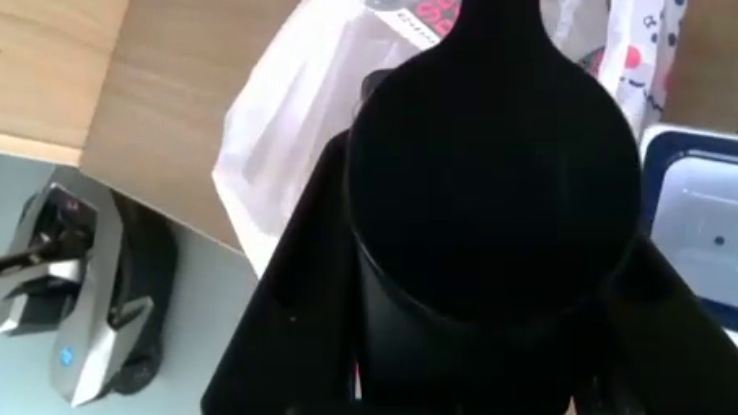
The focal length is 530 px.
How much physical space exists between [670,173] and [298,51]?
0.804 ft

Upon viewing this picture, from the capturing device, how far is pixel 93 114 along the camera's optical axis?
60.7 cm

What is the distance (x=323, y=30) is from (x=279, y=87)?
0.165 ft

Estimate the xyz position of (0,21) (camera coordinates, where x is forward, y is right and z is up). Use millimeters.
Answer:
(524, -358, 181)

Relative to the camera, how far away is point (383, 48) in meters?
0.41

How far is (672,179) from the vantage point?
28.0 centimetres

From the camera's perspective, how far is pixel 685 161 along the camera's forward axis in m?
0.28

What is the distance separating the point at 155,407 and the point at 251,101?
1.16 m

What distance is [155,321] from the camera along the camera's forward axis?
1303 millimetres

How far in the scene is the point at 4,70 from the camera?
0.54 m

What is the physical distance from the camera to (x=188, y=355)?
125.6cm

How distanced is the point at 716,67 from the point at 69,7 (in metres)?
0.60

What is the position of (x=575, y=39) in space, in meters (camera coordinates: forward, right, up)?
(0.356, 0.144, 0.117)

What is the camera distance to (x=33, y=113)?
1.889 ft

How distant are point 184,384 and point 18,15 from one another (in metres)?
0.94

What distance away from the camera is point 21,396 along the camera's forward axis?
1.57 metres

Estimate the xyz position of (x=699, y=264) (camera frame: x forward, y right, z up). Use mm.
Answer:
(269, 172, -30)

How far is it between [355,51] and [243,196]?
0.493 ft
